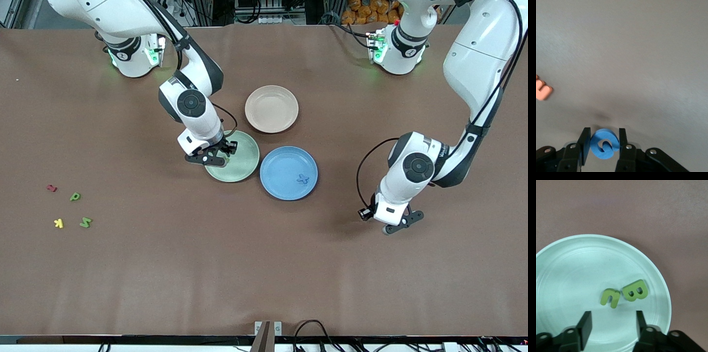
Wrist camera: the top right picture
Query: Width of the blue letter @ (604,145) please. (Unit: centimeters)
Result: 3.2 centimeters
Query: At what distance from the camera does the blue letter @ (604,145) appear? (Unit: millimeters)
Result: 153 millimeters
